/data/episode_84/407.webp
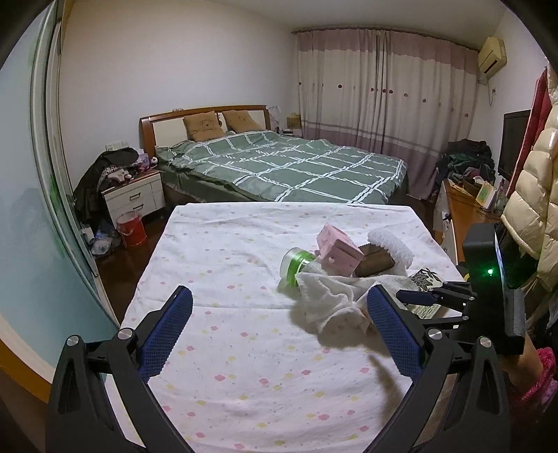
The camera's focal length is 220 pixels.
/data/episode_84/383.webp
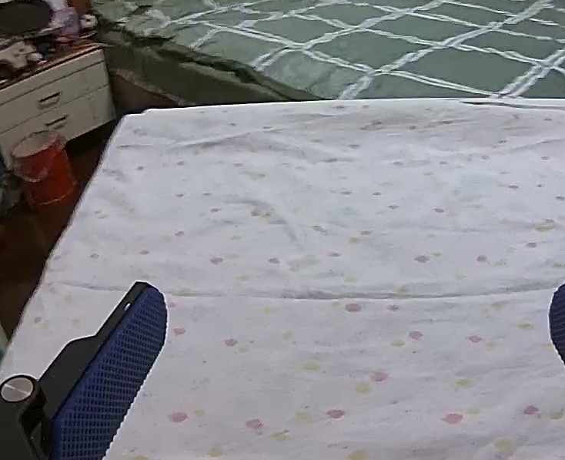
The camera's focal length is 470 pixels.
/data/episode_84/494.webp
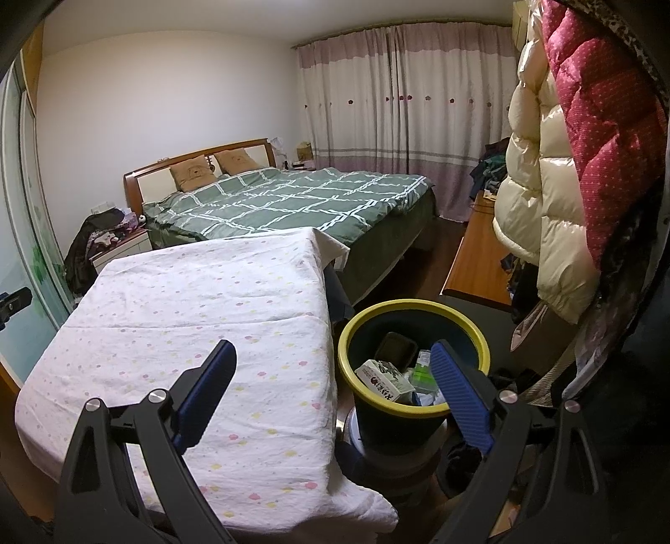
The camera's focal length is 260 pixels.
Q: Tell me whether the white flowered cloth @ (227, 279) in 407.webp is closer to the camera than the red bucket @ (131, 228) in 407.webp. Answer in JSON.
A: {"value": true}
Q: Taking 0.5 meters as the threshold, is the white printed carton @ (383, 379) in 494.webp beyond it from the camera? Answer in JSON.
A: {"value": false}
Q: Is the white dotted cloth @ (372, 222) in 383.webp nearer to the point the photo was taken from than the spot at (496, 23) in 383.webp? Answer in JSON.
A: {"value": true}
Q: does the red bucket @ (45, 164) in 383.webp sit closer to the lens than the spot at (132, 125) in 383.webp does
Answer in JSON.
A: {"value": false}
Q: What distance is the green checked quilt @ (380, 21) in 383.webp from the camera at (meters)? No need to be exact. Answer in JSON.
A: {"value_m": 1.5}
